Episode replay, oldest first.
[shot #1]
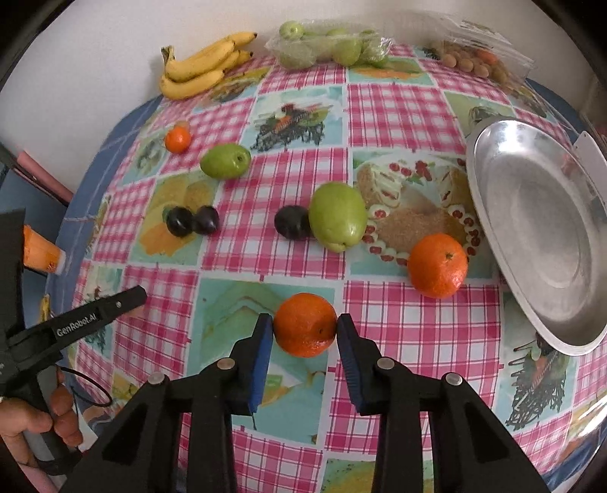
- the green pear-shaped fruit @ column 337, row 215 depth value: 138mm
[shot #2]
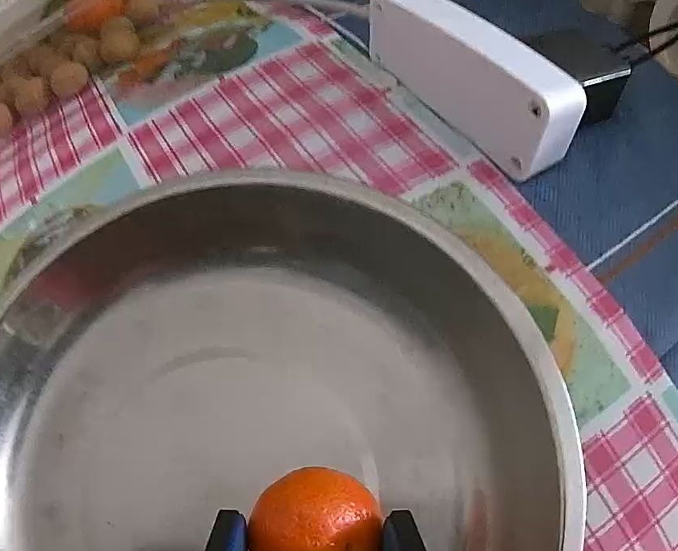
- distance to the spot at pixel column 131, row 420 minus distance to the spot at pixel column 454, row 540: 32mm
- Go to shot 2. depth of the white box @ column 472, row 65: 196mm
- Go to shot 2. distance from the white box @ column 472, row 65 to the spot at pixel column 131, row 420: 203mm
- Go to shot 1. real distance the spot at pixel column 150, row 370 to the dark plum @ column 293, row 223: 190mm
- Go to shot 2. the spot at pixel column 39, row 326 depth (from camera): 174mm
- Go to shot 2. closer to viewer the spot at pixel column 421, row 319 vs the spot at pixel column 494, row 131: the spot at pixel column 421, row 319
